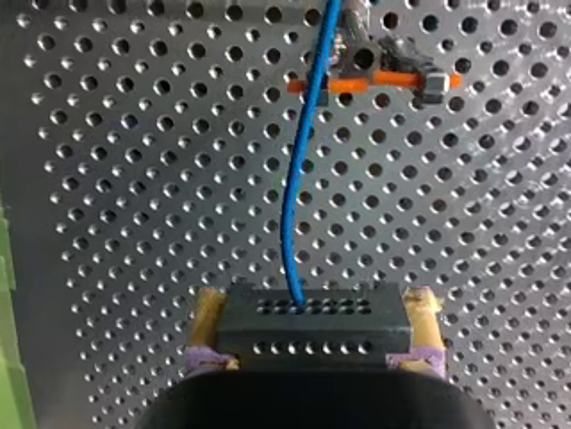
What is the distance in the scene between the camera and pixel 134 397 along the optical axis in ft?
1.301

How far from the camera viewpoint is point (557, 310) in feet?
1.098

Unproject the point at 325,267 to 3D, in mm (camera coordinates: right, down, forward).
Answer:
(25, 33, 337)

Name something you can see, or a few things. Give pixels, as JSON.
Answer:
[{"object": "cable", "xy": [291, 195]}, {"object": "orange clip", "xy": [348, 84]}, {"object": "black connector", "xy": [313, 322]}]

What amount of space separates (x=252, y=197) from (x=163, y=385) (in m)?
0.168

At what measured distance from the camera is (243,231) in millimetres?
328

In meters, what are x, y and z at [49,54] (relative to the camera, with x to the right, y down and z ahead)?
(-0.121, -0.082, 0.286)

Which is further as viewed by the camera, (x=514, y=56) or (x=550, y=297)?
(x=550, y=297)

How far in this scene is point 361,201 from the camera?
315 mm

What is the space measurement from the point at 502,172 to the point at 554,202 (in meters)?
0.037

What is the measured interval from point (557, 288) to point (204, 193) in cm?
22.6

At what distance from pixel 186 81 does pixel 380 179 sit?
4.72 inches

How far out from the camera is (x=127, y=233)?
1.114 feet

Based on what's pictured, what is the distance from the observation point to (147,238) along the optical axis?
337 millimetres

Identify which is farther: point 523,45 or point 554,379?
point 554,379

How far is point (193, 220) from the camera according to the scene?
328mm

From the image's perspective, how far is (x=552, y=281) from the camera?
1.069ft
